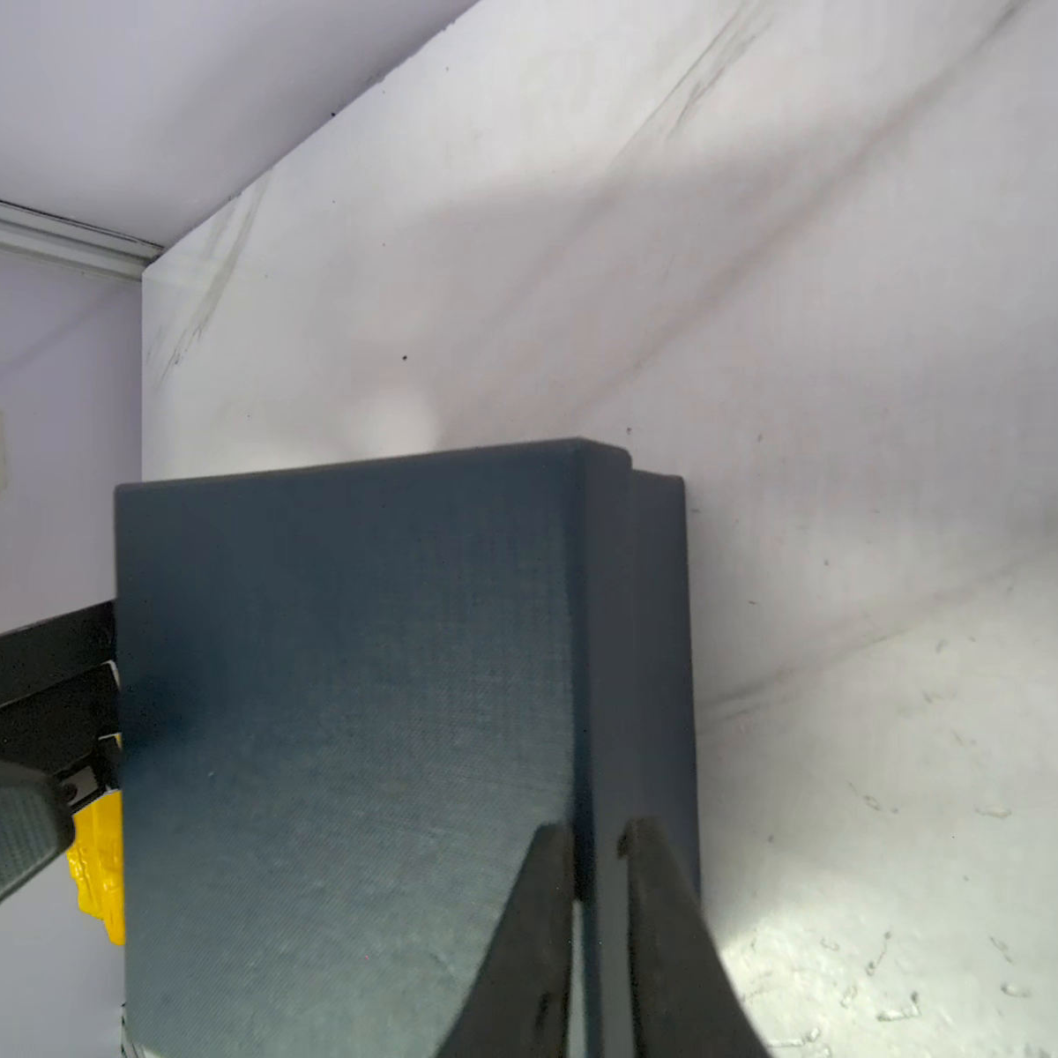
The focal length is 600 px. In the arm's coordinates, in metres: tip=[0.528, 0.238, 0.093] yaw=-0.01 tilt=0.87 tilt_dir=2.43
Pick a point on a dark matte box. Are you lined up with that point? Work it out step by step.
Dark matte box: at (407, 659)
Spot straight below the gripper: (587, 852)
Offset right in the picture ≈ -0.037 m
Offset up in the picture ≈ 0.026 m
Picture right, in the arm's axes = (cos(yaw), sin(yaw)) = (cos(-0.01), sin(-0.01)) = (1.000, -0.010)
Picture up, in the arm's axes = (-sin(yaw), cos(yaw)) = (0.010, 1.000)
Move = offset right × picture right + offset up × picture up = -0.037 × (1.000, -0.010) + 0.026 × (0.010, 1.000) = (-0.037, 0.026) m
Goal = tip + move = (0.528, 0.238) + (-0.037, 0.026) = (0.491, 0.264) m
Length of the move = √((-0.037)² + 0.026²) = 0.045 m
Lined up (within 0.02 m)? 0.045 ≥ 0.02, so no
